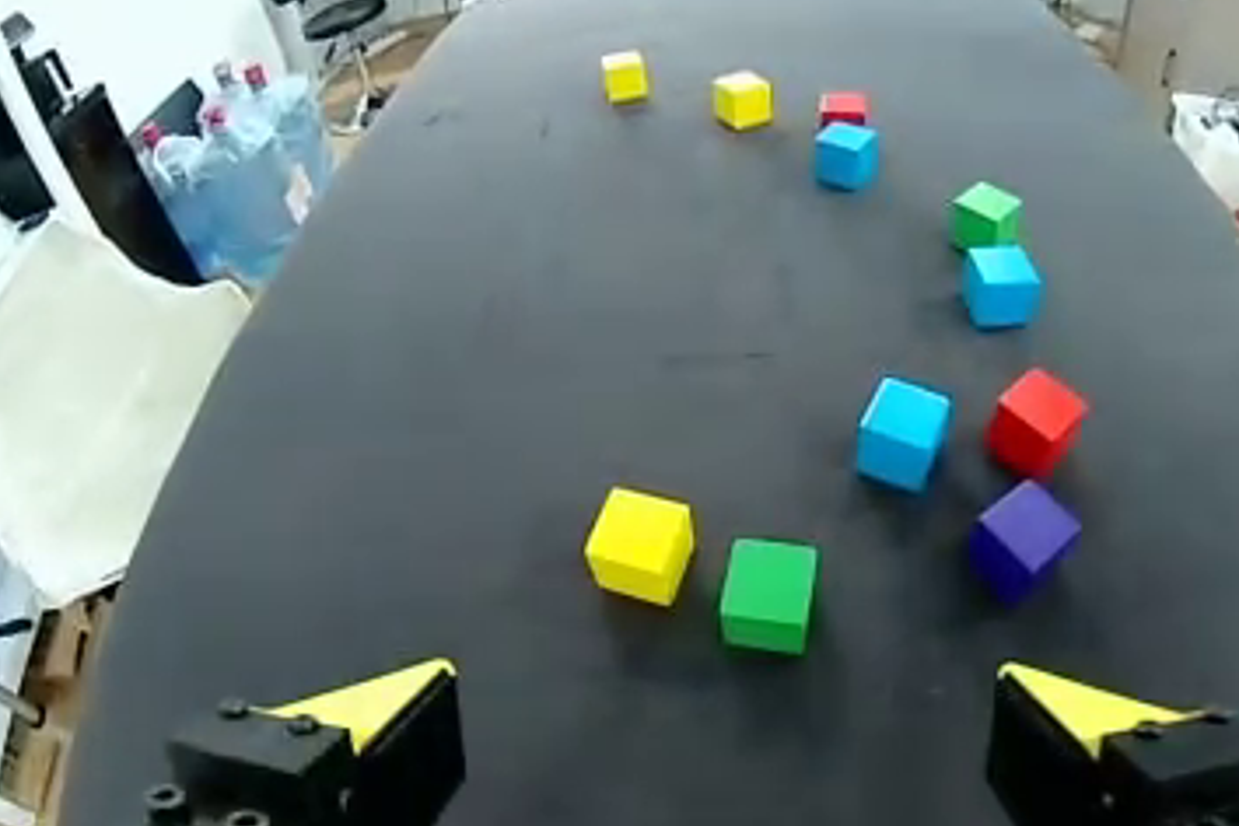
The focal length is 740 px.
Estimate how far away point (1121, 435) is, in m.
0.313
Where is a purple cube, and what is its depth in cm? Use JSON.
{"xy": [1027, 530], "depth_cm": 25.3}
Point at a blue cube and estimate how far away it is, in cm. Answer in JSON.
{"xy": [904, 425], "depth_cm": 28.8}
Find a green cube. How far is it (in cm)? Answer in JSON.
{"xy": [771, 575], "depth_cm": 25.1}
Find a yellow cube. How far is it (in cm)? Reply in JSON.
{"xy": [645, 533], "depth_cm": 26.5}
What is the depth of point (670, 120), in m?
0.524
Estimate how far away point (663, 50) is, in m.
0.621
